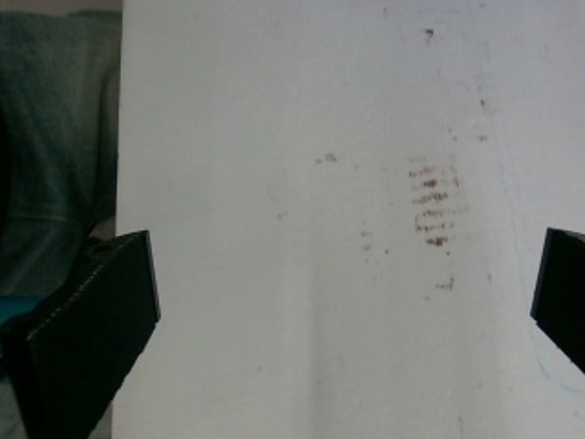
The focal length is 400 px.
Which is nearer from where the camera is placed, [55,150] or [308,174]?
[308,174]

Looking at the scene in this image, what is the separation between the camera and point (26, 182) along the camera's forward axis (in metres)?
0.385

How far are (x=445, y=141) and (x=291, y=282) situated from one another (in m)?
0.166

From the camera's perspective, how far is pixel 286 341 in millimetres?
280

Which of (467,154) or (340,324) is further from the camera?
(467,154)

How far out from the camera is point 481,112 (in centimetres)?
32.2

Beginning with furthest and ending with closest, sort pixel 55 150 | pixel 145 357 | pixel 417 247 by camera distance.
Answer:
1. pixel 55 150
2. pixel 417 247
3. pixel 145 357

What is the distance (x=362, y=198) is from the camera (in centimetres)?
30.4

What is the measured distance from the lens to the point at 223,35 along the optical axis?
1.077 feet

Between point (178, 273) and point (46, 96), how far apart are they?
24.6cm

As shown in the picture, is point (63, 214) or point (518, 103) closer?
point (518, 103)

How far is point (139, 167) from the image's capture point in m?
0.304

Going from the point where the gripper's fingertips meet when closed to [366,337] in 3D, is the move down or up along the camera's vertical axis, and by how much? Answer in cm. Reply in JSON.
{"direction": "down", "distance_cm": 7.8}

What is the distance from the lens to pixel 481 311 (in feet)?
0.947

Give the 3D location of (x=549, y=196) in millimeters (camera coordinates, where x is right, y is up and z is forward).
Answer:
(204, 18, 309)

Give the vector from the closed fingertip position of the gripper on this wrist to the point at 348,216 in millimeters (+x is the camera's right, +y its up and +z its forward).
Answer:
(31, 8, 188)

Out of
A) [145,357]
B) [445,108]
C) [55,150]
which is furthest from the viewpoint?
[55,150]

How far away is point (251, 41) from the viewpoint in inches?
12.92

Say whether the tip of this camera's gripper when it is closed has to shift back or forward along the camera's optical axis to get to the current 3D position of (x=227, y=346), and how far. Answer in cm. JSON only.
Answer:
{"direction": "forward", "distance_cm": 16.6}

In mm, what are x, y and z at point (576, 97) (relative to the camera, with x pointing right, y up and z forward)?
(240, 103, 327)

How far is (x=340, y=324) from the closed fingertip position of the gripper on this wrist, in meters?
0.186

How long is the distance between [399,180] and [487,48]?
145 millimetres

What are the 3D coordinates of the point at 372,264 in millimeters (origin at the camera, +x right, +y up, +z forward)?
(59, -33, 293)

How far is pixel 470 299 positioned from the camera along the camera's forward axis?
0.290 m

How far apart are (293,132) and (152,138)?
109 mm

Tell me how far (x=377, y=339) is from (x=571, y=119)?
0.800 ft

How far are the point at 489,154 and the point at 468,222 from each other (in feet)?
0.196
